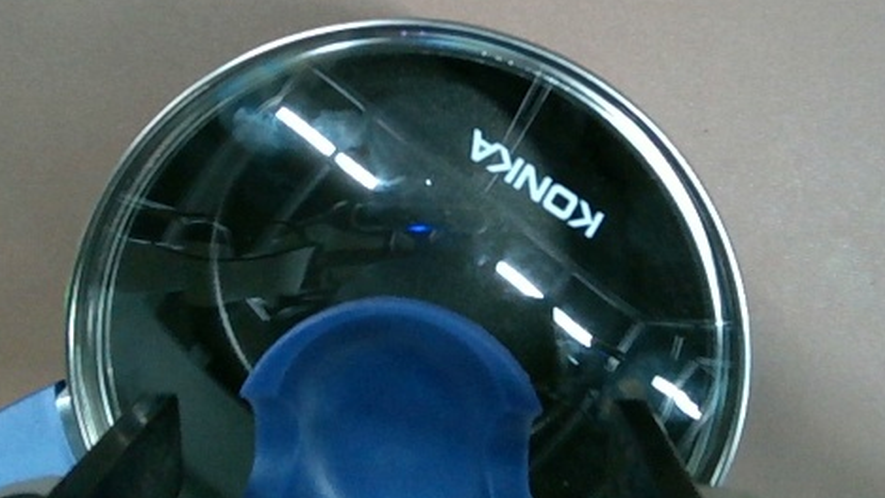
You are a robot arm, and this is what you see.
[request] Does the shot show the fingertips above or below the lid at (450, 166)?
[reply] below
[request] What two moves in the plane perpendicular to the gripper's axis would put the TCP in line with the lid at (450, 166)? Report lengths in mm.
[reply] right: 12 millimeters and up: 59 millimeters
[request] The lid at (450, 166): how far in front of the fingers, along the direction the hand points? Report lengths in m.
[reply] 0.03 meters
